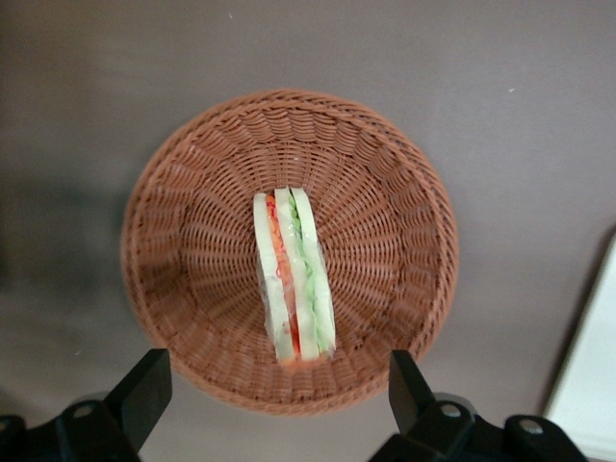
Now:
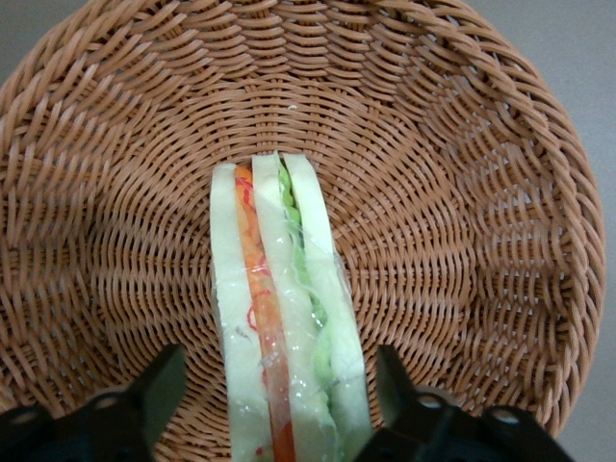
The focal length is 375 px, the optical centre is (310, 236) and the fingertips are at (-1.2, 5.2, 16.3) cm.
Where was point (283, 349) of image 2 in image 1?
[293, 285]
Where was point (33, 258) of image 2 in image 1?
[156, 245]
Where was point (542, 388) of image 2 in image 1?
[428, 311]
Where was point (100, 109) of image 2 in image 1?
[193, 165]
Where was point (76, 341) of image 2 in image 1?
[174, 290]
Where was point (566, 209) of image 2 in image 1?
[435, 219]
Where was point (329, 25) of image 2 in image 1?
[314, 122]
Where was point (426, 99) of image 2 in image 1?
[369, 156]
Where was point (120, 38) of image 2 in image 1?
[208, 133]
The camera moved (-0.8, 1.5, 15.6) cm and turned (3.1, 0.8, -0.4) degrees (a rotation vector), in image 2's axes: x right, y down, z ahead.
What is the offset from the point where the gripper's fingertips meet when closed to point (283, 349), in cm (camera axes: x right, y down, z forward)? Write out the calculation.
In image 1: (293, 285)
Lens distortion: small
Corrected for the turn = (293, 285) rotated by (-3.1, -0.8, 0.4) degrees = (287, 306)
Parallax in y = 306 − 349 = -43 px
Pixels from centre = 306 − 236 = 70 px
Depth = (focal length × move down − pixels from centre × move ahead) / parallax = (375 × 1.5 − 70 × 15.6) / (-43) = (562.5 − 1092) / (-43) = -529.5 / (-43) = 12.3 cm
Right of the camera = (x − centre x) × depth / focal length = (283 − 310) × 12.3 / 375 = -0.9 cm
Down from the camera = (y − centre y) × depth / focal length = (349 − 236) × 12.3 / 375 = 3.7 cm
From the fingertips = (right, down, depth) − fingertips = (-0.9, 3.7, 12.3) − (-1.2, 5.2, 16.3) = (0.3, -1.5, -4.0) cm
Between the fingers? no
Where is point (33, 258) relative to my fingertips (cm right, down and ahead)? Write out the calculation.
In image 1: (156, 245)
Lens distortion: small
Corrected for the turn = (156, 245) rotated by (-3.1, -0.8, 0.4) degrees = (149, 264)
Parallax in x = 149 − 33 = 116 px
Pixels from centre = 149 − 310 = -161 px
Depth = (focal length × move right − pixels from centre × move ahead) / parallax = (375 × (-0.8) − (-161) × 15.6) / 116 = (-300 − (-2511.6)) / 116 = 2211.6 / 116 = 19.1 cm
Right of the camera ≈ -14.3 cm
Down from the camera ≈ 1.2 cm
From the fingertips = (right, down, depth) − fingertips = (-14.3, 1.2, 19.1) − (-1.2, 5.2, 16.3) = (-13.1, -4.0, 2.8) cm
Between the fingers? no
